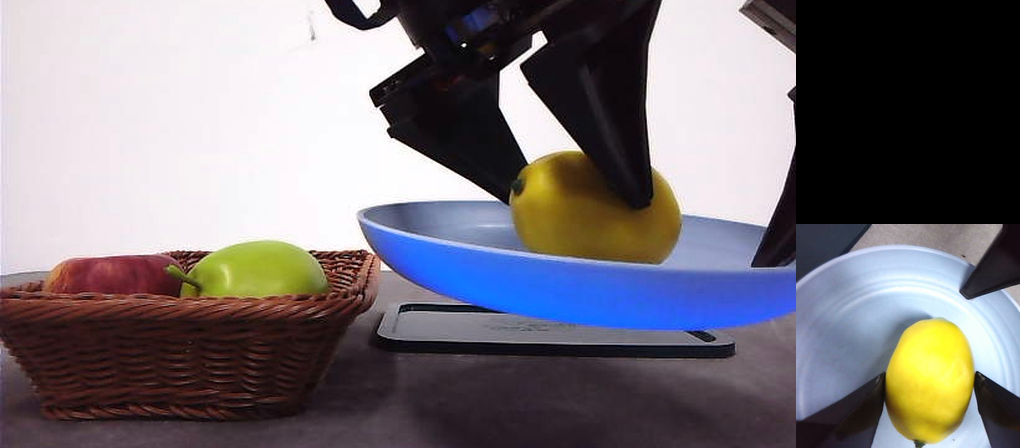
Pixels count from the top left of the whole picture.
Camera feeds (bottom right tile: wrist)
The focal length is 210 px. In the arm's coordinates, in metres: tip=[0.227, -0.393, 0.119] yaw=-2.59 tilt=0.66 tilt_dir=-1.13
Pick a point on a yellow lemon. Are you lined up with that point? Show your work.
Yellow lemon: pixel (929, 378)
Going straight down, the gripper lands at: (930, 379)
Error right in the picture ≈ -0.003 m
Error up in the picture ≈ -0.003 m
Picture right, in the arm's axes = (cos(yaw), sin(yaw)) = (cos(-2.59), sin(-2.59)) = (-0.852, -0.524)
Picture up, in the arm's axes = (-sin(yaw), cos(yaw)) = (0.524, -0.852)
Move = error right × picture right + error up × picture up = -0.003 × (-0.852, -0.524) + (-0.003) × (0.524, -0.852) = (0.001, 0.004) m
Goal = tip + move = (0.227, -0.393) + (0.001, 0.004) = (0.228, -0.389) m
Distance to move = √(0.001² + 0.004²) = 0.004 m
Lined up (within 0.02 m)? 0.004 < 0.02, so yes
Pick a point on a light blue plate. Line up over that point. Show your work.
Light blue plate: pixel (839, 317)
Going straight down, the gripper lands at: (930, 379)
Error right in the picture ≈ -0.073 m
Error up in the picture ≈ 0.055 m
Picture right, in the arm's axes = (cos(yaw), sin(yaw)) = (cos(-2.59), sin(-2.59)) = (-0.852, -0.524)
Picture up, in the arm's axes = (-sin(yaw), cos(yaw)) = (0.524, -0.852)
Move = error right × picture right + error up × picture up = -0.073 × (-0.852, -0.524) + 0.055 × (0.524, -0.852) = (0.091, -0.009) m
Goal = tip + move = (0.227, -0.393) + (0.091, -0.009) = (0.318, -0.402) m
Distance to move = √(0.091² + (-0.009)²) = 0.091 m
Lined up before the move (within 0.02 m)? 0.091 ≥ 0.02, so no
